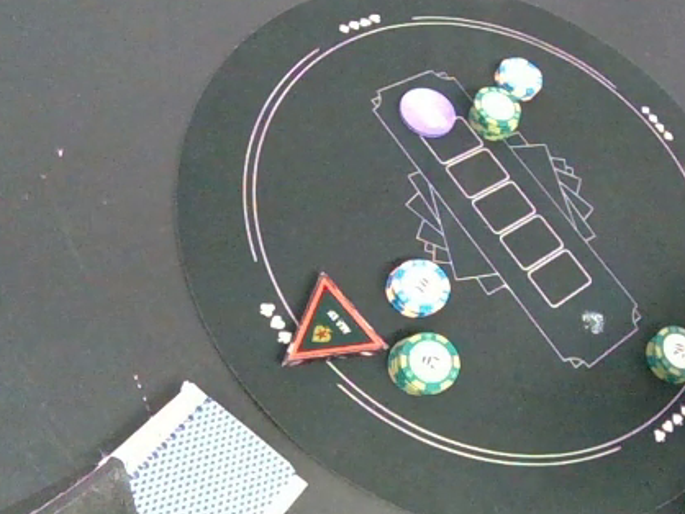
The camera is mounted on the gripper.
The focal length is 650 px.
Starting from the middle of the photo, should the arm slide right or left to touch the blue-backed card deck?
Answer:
Left.
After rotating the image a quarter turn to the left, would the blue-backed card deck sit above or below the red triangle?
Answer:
Below.
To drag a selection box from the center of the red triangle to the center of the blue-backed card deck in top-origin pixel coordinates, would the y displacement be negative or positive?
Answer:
Positive.
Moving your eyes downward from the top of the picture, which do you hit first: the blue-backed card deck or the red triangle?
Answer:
The red triangle.
